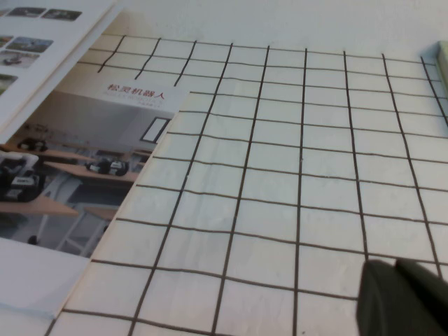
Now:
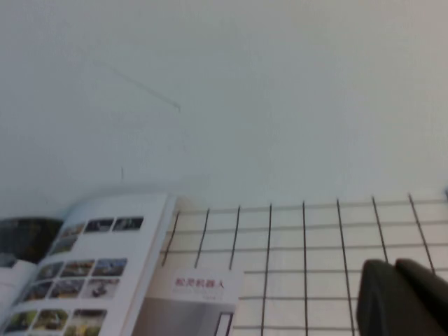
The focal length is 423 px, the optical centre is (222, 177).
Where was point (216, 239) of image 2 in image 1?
[164, 63]
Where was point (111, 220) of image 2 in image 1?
[42, 10]
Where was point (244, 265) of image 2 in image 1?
[191, 86]
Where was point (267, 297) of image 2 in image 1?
[212, 113]
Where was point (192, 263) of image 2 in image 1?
[131, 76]
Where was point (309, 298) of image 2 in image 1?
[258, 119]
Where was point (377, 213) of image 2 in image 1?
[346, 63]
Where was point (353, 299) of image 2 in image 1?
[306, 124]
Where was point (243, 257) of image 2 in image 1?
[192, 80]
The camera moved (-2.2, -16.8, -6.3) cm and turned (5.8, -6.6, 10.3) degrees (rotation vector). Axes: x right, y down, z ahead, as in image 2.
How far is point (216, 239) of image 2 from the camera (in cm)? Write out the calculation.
In image 1: (164, 63)
Lens distortion: small
Corrected for the turn = (164, 63) rotated by (-5.8, 6.6, -10.3) degrees = (199, 116)
Shift in y = 116 − 239 = -123 px
Pixels from centre = 116 − 177 = -61 px
Depth = (focal length × move down − pixels from centre × move ahead) / shift = (423 × (-16.8) − (-61) × (-6.3)) / (-123) = (-7106.4 − 384.3) / (-123) = -7490.7 / (-123) = 60.9 cm
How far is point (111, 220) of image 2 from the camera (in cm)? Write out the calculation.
In image 1: (42, 10)
Lens distortion: small
Corrected for the turn = (42, 10) rotated by (-5.8, 6.6, -10.3) degrees = (80, 91)
Shift in y = 91 − 220 = -129 px
Pixels from centre = 91 − 177 = -86 px
Depth = (focal length × move down − pixels from centre × move ahead) / shift = (423 × (-16.8) − (-86) × (-6.3)) / (-129) = (-7106.4 − 541.8) / (-129) = -7648.2 / (-129) = 59.3 cm
